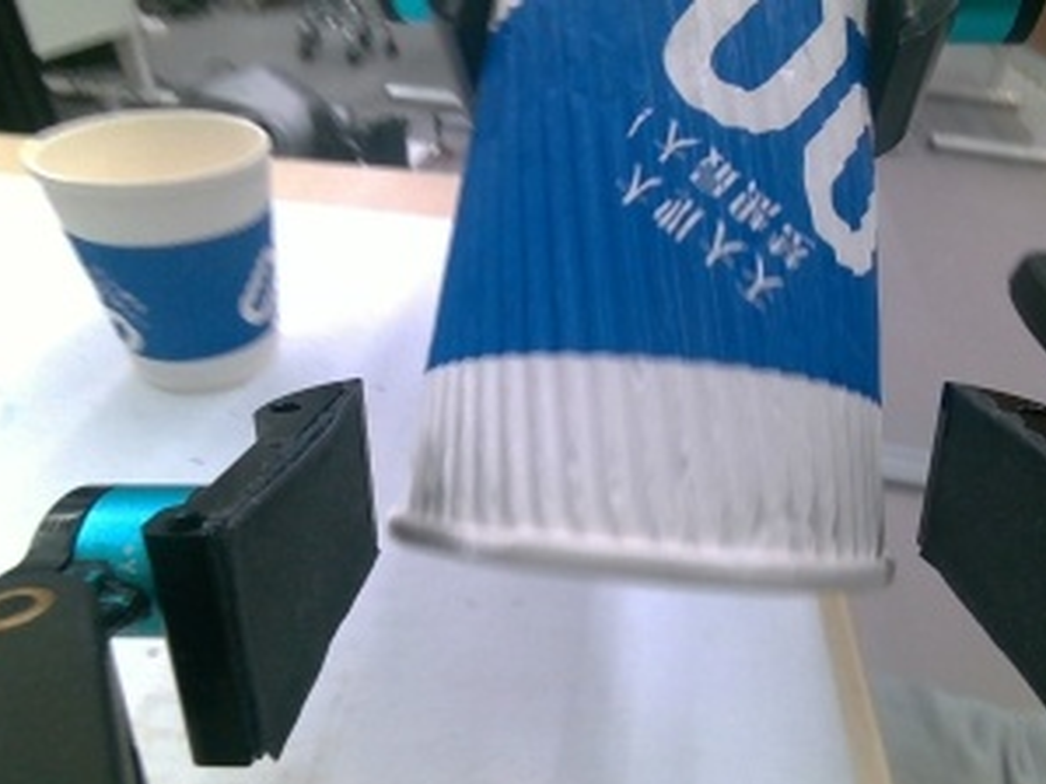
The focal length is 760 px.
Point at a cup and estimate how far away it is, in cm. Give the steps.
Location: (166, 152)
Opposite edges: (143, 113), (160, 386)
Apparent span = sqrt((160 - 143)^2 + (386 - 113)^2) = 274 px
Real span: about 10.7 cm
Distance = focal length * real span / apparent span = 760 * 10.7 / 274 = 29.7 cm
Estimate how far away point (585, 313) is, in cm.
10.0
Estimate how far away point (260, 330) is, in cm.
30.9
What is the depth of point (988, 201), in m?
2.23
